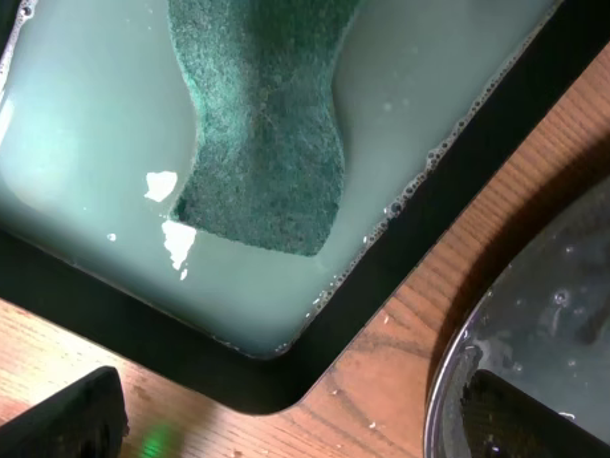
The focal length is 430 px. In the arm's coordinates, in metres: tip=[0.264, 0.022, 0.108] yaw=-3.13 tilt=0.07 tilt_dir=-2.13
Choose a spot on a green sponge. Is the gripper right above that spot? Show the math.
Green sponge: pixel (263, 133)
Going straight down, the gripper lands at: (282, 234)
Offset right in the picture ≈ -0.008 m
Offset up in the picture ≈ 0.042 m
Picture right, in the arm's axes = (cos(yaw), sin(yaw)) = (cos(-3.13), sin(-3.13)) = (-1.000, -0.012)
Picture up, in the arm's axes = (-sin(yaw), cos(yaw)) = (0.012, -1.000)
Move = offset right × picture right + offset up × picture up = -0.008 × (-1.000, -0.012) + 0.042 × (0.012, -1.000) = (0.009, -0.042) m
Target = tip + move = (0.264, 0.022) + (0.009, -0.042) = (0.273, -0.020) m
Distance to move = √(0.009² + (-0.042)²) = 0.043 m
Lined up (within 0.02 m)? 0.043 ≥ 0.02, so no
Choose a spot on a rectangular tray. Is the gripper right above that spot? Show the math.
Rectangular tray: pixel (131, 348)
Going straight down, the gripper lands at: (282, 234)
Offset right in the picture ≈ -0.072 m
Offset up in the picture ≈ -0.060 m
Picture right, in the arm's axes = (cos(yaw), sin(yaw)) = (cos(-3.13), sin(-3.13)) = (-1.000, -0.012)
Picture up, in the arm's axes = (-sin(yaw), cos(yaw)) = (0.012, -1.000)
Move = offset right × picture right + offset up × picture up = -0.072 × (-1.000, -0.012) + (-0.060) × (0.012, -1.000) = (0.071, 0.061) m
Target = tip + move = (0.264, 0.022) + (0.071, 0.061) = (0.335, 0.083) m
Distance to move = √(0.071² + 0.061²) = 0.094 m
Lined up (within 0.02 m)? 0.094 ≥ 0.02, so no
